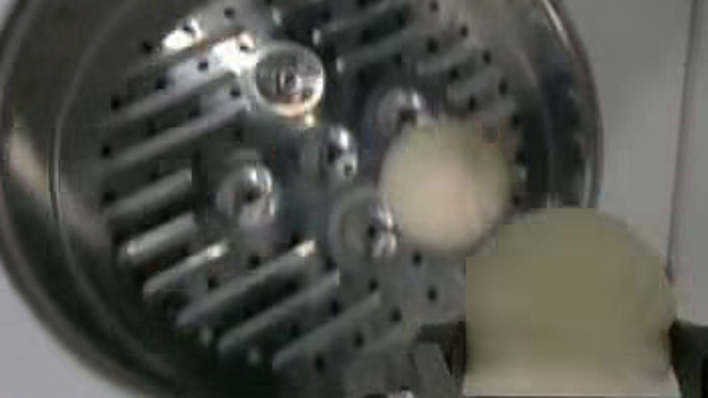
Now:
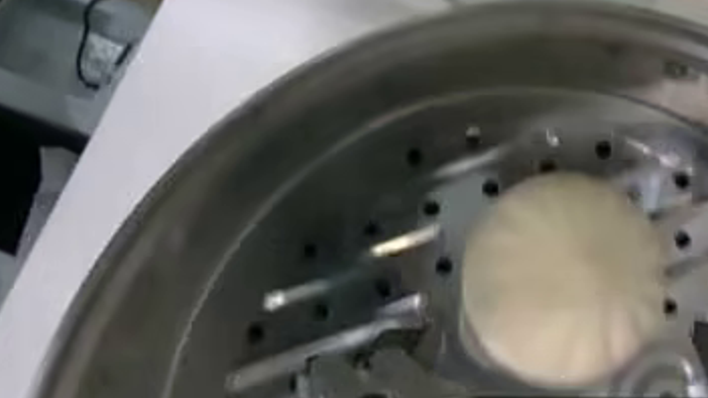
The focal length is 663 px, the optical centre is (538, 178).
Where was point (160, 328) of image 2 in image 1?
[47, 90]
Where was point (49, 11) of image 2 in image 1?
out of view
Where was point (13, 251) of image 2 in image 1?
out of view
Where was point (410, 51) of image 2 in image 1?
out of view
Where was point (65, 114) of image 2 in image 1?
out of view
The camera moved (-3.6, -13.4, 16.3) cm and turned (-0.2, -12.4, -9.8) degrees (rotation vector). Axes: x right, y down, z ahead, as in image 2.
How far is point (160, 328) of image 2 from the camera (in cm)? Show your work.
In image 1: (47, 90)
Lens distortion: small
Corrected for the turn = (47, 90) rotated by (0.2, 12.4, 9.8) degrees = (259, 37)
Parallax in y = 37 - 328 = -291 px
Pixels from centre = 37 - 178 = -141 px
Depth = (focal length * move down - pixels from centre * move ahead) / parallax = (663 * (-13.4) - (-141) * 16.3) / (-291) = (-8884.2 - (-2298.3)) / (-291) = -6585.9 / (-291) = 22.6 cm
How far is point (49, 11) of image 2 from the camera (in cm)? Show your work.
In image 1: out of view, so can't triangulate
Estimated depth ≈ 93.7 cm
